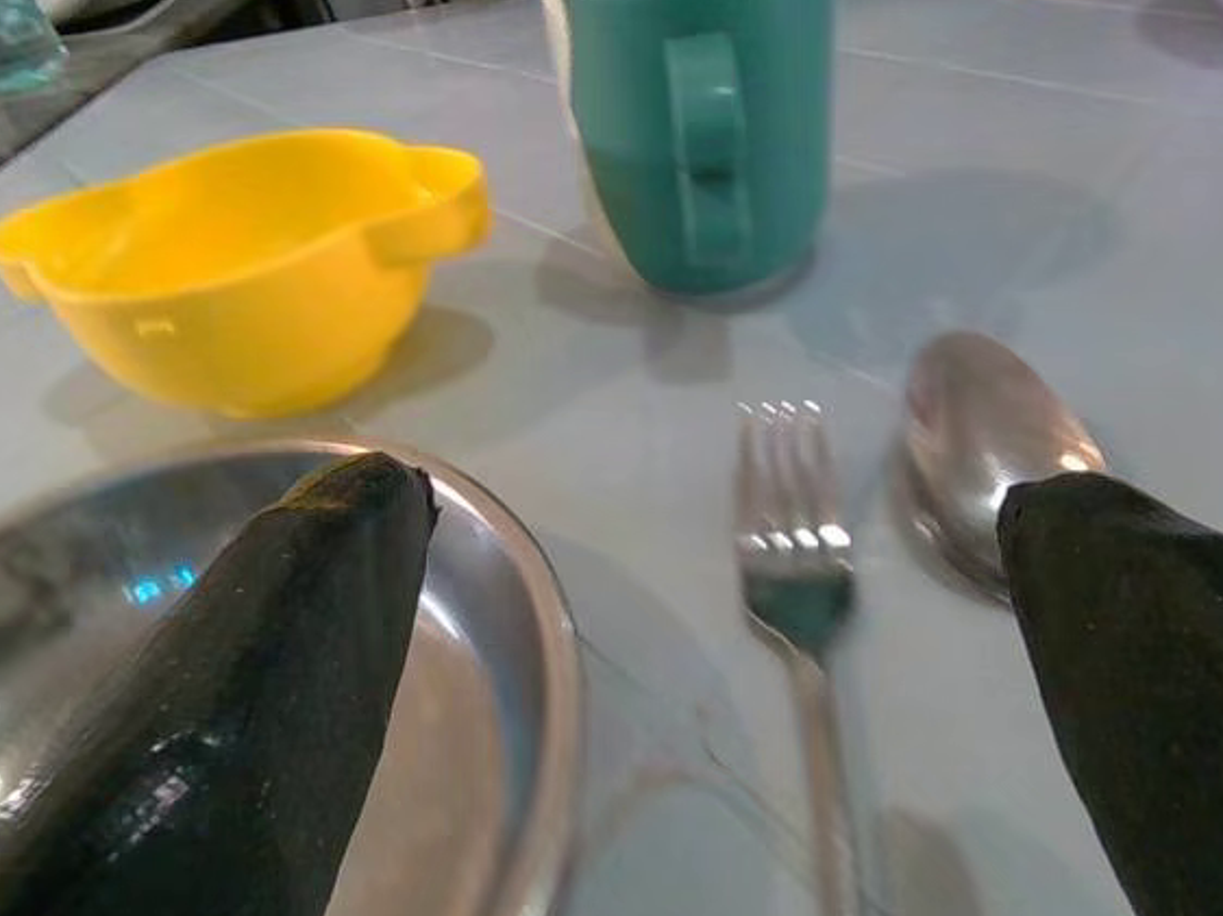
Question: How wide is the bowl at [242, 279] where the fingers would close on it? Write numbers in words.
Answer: one hundred nine millimetres

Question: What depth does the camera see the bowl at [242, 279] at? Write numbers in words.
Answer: two hundred five millimetres

